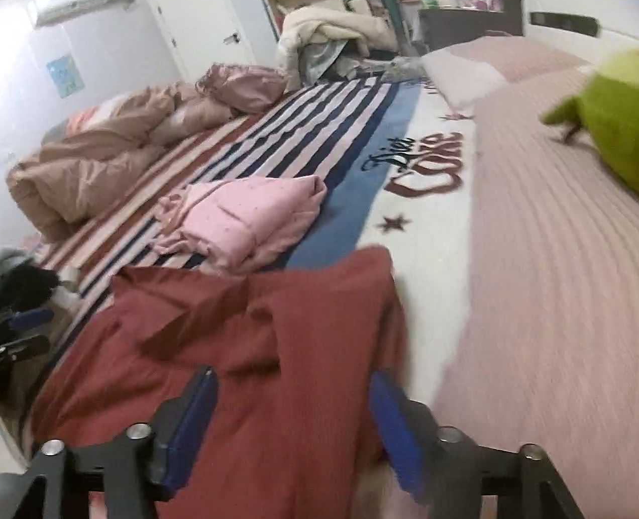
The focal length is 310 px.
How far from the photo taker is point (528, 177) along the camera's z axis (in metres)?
0.237

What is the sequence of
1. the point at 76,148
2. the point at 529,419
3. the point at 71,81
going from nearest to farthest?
the point at 529,419 → the point at 76,148 → the point at 71,81

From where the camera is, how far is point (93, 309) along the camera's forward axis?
36.7 cm

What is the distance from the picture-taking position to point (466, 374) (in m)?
0.163

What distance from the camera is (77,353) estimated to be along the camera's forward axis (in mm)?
267

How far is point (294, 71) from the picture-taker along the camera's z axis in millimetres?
1514

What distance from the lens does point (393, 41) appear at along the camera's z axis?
1.456m

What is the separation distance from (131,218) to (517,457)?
2.354ft

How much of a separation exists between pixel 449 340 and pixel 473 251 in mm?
97

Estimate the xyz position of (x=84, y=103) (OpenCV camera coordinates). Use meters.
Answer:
(-1.993, -1.468, 1.874)

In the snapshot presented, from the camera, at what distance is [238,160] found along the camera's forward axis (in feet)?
2.151

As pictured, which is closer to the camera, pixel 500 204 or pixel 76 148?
pixel 500 204

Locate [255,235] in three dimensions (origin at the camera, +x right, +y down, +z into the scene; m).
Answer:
(-0.068, -0.026, 0.326)

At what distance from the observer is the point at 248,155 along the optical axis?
668mm

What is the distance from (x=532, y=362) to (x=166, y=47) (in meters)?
3.977

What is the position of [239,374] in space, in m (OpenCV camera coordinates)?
(-0.065, 0.093, 0.233)

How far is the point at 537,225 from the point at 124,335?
39.4 cm

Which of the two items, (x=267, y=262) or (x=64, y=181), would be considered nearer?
(x=267, y=262)

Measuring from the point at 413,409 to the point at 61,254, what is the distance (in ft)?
2.737

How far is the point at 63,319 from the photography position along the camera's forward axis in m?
0.344

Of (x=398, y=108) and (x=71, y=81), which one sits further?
(x=71, y=81)

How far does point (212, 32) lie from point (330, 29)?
1.973 m

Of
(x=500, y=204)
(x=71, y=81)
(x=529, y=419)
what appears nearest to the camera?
(x=529, y=419)
